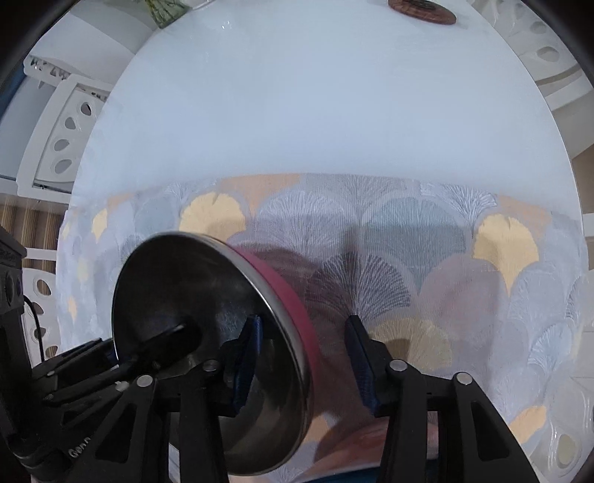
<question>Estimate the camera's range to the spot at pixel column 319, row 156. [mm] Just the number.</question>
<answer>125</answer>
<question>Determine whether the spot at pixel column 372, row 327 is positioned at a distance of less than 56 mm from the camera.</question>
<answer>Nope.</answer>
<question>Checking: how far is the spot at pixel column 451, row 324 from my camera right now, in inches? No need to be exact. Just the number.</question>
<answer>4</answer>
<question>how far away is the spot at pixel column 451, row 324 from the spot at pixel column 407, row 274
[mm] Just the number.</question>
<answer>38</answer>
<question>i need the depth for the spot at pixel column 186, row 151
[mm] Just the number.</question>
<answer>156</answer>
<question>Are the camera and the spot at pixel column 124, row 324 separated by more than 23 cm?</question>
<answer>Nope.</answer>
